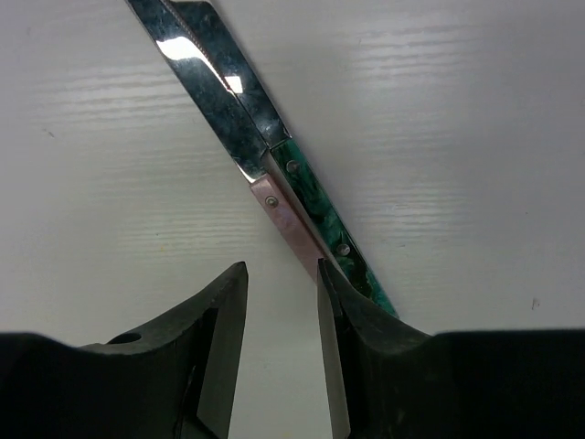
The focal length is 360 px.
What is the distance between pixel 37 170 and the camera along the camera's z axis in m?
0.178

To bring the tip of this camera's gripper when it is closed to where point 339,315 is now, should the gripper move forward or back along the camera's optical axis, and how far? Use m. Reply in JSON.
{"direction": "back", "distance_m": 0.063}

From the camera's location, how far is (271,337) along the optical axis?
0.673 ft

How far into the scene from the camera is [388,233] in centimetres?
17.8

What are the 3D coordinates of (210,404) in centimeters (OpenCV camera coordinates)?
(-1.9, 4.2, 8.2)

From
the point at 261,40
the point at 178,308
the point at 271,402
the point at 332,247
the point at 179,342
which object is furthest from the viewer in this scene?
the point at 271,402

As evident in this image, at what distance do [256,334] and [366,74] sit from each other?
0.480 ft

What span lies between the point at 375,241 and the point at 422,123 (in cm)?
6.0

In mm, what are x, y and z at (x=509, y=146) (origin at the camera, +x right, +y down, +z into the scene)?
(96, -34, 160)

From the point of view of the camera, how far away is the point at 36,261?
197mm

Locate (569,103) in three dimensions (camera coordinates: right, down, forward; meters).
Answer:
(0.118, -0.051, 0.153)

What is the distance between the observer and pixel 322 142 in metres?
0.164

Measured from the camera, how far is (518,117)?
156 mm

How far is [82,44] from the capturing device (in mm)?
156

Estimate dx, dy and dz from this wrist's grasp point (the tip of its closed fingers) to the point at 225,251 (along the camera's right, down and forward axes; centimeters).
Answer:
(-3.1, -0.4, 3.8)

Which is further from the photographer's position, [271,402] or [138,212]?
[271,402]

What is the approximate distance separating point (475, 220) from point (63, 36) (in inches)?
8.07

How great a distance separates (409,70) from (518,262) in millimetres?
109

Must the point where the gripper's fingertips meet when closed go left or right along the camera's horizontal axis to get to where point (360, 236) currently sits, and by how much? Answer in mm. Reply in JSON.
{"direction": "right", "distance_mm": 38}

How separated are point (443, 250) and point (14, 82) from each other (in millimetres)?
218

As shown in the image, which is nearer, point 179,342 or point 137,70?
point 179,342

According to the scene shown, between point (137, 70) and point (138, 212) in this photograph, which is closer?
point (137, 70)

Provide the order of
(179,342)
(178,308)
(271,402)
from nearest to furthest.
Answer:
(179,342), (178,308), (271,402)

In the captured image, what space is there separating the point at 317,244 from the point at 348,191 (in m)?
0.030

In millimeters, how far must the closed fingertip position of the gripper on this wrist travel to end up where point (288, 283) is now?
45

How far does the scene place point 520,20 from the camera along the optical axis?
143 millimetres

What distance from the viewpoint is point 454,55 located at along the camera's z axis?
0.149 m
